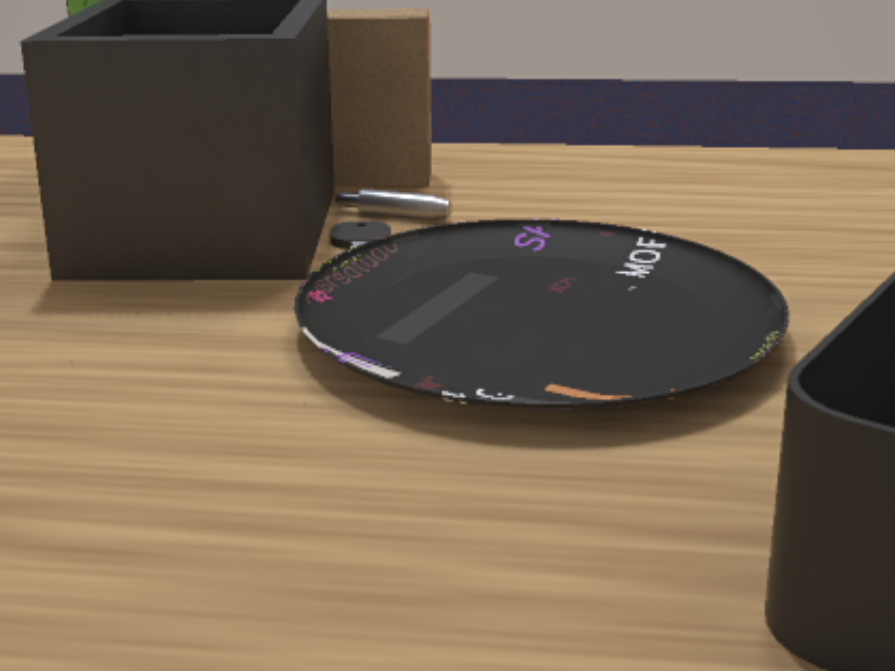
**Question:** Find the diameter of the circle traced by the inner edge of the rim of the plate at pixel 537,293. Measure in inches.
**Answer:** 5.7 inches.

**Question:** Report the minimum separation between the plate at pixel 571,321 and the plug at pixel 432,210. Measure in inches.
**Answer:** 1.2 inches.

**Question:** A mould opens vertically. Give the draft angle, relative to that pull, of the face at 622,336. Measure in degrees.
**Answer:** 90 deg.

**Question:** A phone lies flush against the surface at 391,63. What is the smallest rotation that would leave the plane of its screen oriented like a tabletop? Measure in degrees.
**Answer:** 90 deg.

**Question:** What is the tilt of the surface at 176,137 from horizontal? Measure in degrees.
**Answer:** 90 deg.

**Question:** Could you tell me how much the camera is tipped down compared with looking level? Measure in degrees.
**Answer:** 24 deg.

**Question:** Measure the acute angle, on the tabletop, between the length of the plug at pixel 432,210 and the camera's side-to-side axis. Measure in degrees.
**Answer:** 19 deg.

